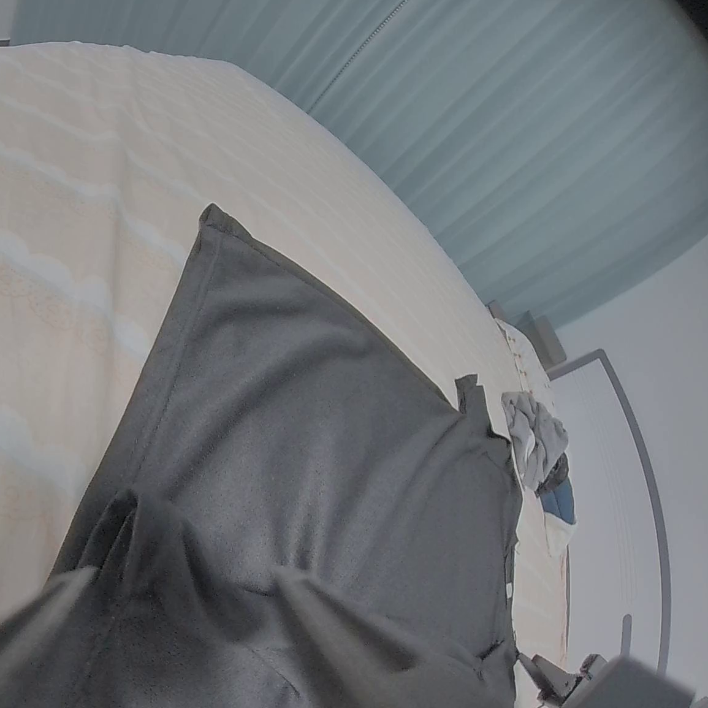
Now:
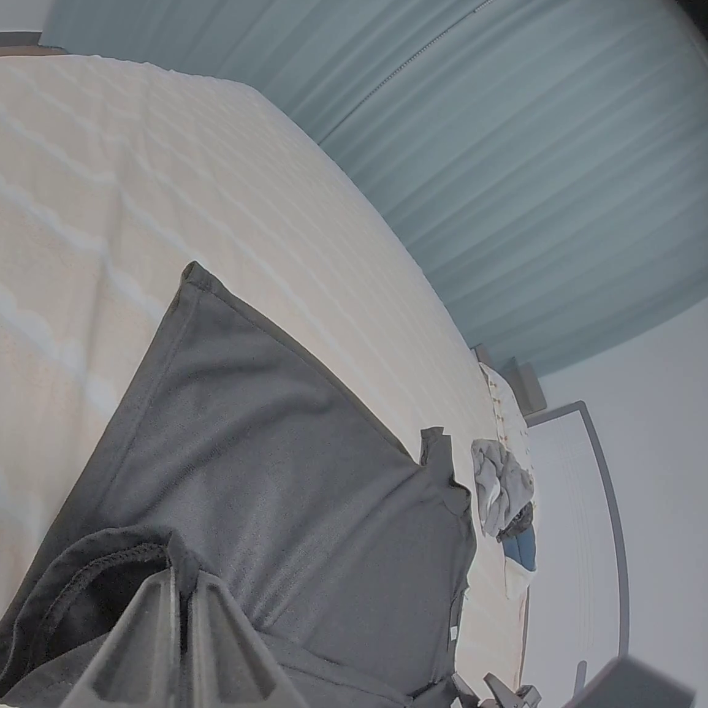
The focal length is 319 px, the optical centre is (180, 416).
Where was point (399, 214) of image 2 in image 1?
[397, 176]
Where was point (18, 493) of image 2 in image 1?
[46, 447]
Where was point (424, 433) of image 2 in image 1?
[458, 382]
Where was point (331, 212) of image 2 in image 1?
[333, 171]
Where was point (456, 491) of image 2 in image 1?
[497, 442]
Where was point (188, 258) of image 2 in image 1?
[204, 203]
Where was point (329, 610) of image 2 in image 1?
[398, 565]
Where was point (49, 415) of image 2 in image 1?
[76, 359]
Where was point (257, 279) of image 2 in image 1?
[274, 227]
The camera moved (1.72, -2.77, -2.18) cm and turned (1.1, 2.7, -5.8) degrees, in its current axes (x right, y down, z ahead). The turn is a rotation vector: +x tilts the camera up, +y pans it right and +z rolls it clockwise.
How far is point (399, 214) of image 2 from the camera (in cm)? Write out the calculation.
Same point in image 1: (397, 176)
Lens distortion: too large to triangulate
Depth ≈ 108.3 cm
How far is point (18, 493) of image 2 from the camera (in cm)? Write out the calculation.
Same point in image 1: (46, 447)
Lens distortion: too large to triangulate
Depth ≈ 13.9 cm
